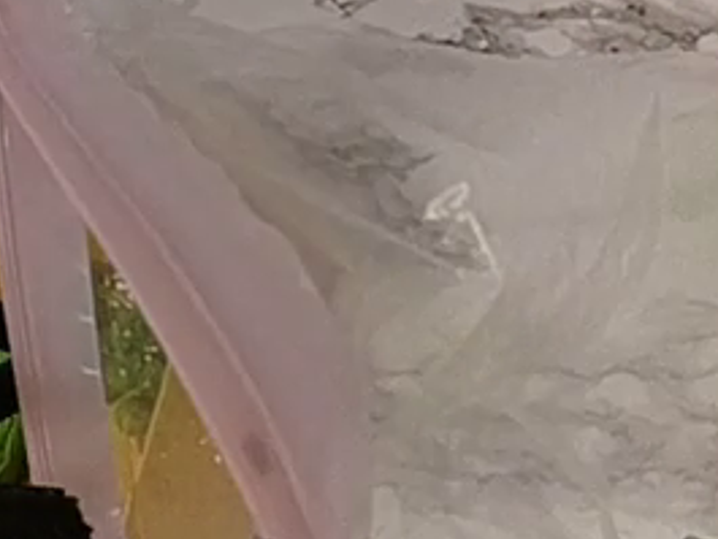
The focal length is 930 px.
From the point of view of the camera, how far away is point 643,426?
354 mm

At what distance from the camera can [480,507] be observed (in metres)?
0.377

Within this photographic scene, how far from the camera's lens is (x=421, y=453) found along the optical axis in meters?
0.387

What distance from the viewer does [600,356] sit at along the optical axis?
14.44 inches

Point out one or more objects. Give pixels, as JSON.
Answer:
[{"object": "unsealed zipper", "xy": [169, 299]}]

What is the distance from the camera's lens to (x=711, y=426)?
34.2 centimetres

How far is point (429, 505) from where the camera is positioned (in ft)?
1.269

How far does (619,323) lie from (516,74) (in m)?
0.117

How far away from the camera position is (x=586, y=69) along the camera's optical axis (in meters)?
0.385

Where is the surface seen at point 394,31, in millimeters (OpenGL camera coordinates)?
(17, 114, -438)

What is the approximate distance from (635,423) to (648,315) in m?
0.043

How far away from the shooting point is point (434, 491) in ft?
1.269

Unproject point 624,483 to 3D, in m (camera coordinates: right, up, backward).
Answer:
(0.104, -0.086, -0.353)
